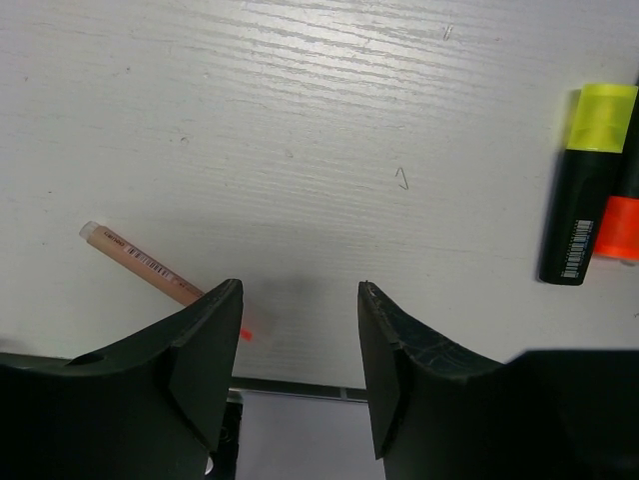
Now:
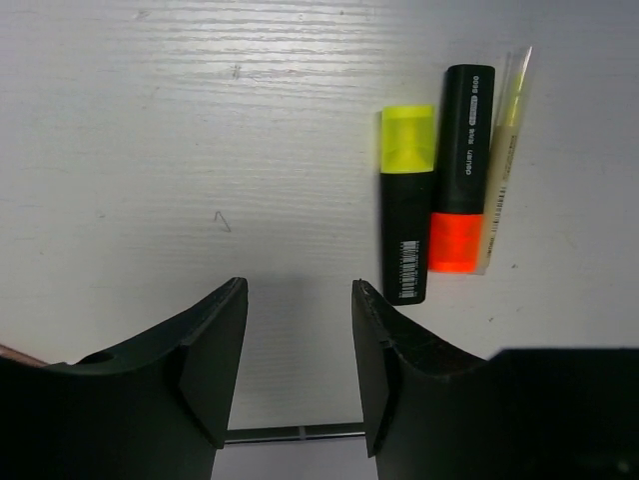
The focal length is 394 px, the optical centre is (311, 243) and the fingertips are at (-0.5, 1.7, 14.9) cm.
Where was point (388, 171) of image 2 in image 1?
[576, 148]
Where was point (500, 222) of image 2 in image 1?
out of view
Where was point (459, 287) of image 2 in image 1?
[618, 274]
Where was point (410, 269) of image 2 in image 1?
[579, 249]
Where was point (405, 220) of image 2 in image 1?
[586, 199]
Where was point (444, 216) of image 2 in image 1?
[622, 200]
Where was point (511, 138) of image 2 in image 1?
out of view
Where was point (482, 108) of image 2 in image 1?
out of view
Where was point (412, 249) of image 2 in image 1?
[586, 229]
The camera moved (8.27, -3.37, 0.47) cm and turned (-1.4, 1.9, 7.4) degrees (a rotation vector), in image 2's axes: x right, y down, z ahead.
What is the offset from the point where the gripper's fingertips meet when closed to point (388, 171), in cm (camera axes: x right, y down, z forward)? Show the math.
Same point in image 1: (576, 148)
Lens distortion: small
With the camera's turn undone = (576, 148) rotated by (1.4, -1.9, -7.4) degrees = (545, 108)
Parallax in x = 545 - 388 = 157 px
Pixels from centre = 545 - 311 = 234 px
Depth = (focal length * move right - pixels from centre * move ahead) / parallax = (394 * 8.27 - 234 * 0.47) / 157 = (3258.38 - 109.98) / 157 = 3148.4 / 157 = 20.1 cm
Right of the camera = (x - centre x) * depth / focal length = (388 - 311) * 20.1 / 394 = 3.9 cm
Down from the camera = (y - centre y) * depth / focal length = (171 - 243) * 20.1 / 394 = -3.7 cm
From the fingertips = (right, down, depth) - fingertips = (3.9, -3.7, 20.1) - (-0.5, 1.7, 14.9) = (4.4, -5.4, 5.2) cm
Would the fingertips close on that exact spot? no
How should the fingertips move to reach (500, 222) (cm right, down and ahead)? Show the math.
Same point in image 1: out of view, so can't triangulate
Depth by eye ≈ 22.1 cm
Right of the camera = (x - centre x) * depth / focal length = (500 - 311) * 22.1 / 394 = 10.6 cm
Down from the camera = (y - centre y) * depth / focal length = (222 - 243) * 22.1 / 394 = -1.2 cm
From the fingertips = (right, down, depth) - fingertips = (10.6, -1.2, 22.1) - (-0.5, 1.7, 14.9) = (11.1, -2.9, 7.2) cm
Would the fingertips close on that exact spot? no
